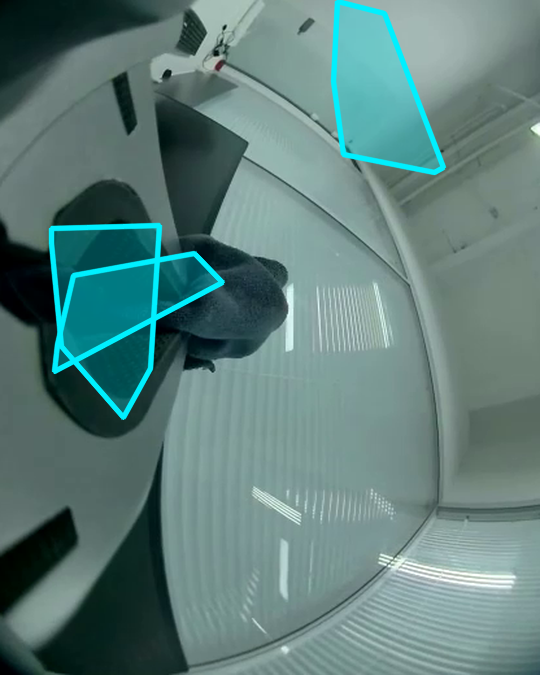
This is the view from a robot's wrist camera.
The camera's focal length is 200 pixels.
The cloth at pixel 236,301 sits 10.2 cm from the camera.
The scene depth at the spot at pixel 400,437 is 57.7 cm.
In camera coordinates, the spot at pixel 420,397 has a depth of 75.3 cm.
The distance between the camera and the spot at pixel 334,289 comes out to 56.5 cm.
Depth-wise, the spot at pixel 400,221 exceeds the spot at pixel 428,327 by 61.3 cm.
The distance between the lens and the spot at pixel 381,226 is 114.9 cm.
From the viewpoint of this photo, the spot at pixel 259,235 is 45.3 cm away.
